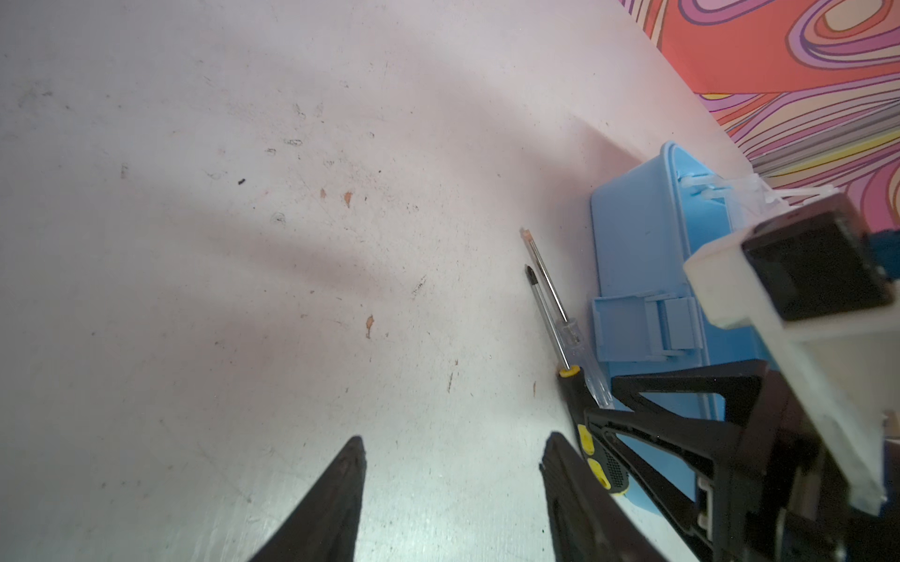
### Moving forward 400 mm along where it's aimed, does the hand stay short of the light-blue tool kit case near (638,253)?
nope

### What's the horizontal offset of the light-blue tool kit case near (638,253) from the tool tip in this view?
right by 145 mm

